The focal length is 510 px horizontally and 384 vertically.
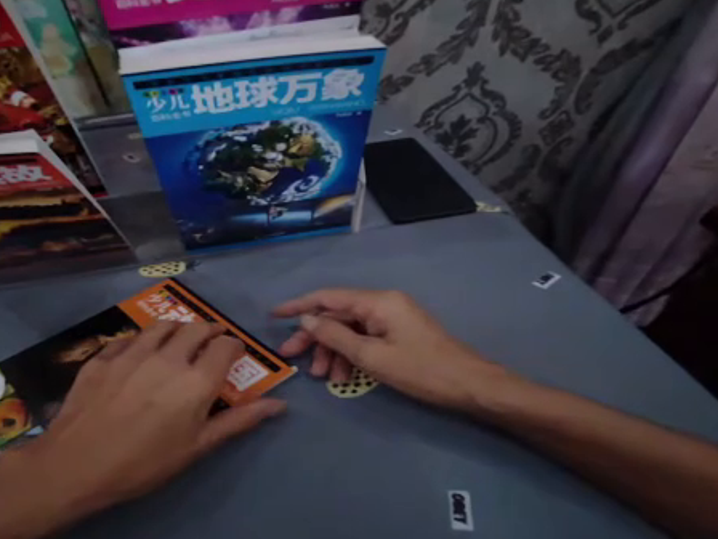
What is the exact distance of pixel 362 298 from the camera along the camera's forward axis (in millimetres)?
307

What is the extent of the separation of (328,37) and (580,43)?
612 mm

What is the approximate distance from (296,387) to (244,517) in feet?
0.326

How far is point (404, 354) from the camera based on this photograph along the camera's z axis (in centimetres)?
28.2

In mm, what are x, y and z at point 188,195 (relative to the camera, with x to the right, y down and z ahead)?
(-124, -72, 353)

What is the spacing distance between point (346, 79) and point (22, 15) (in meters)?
0.200

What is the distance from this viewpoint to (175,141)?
1.016ft

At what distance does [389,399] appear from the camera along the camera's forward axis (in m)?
0.323

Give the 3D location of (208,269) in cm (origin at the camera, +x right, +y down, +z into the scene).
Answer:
(-12.4, -0.1, 39.9)

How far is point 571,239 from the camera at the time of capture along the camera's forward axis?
3.694ft

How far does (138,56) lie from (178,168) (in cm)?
9.0

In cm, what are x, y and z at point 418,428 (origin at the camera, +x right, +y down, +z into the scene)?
(3.2, 12.2, 30.7)

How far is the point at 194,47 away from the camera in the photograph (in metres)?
0.282

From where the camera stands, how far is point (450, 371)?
0.278 m

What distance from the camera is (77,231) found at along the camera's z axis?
358mm

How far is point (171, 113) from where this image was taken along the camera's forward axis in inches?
11.21
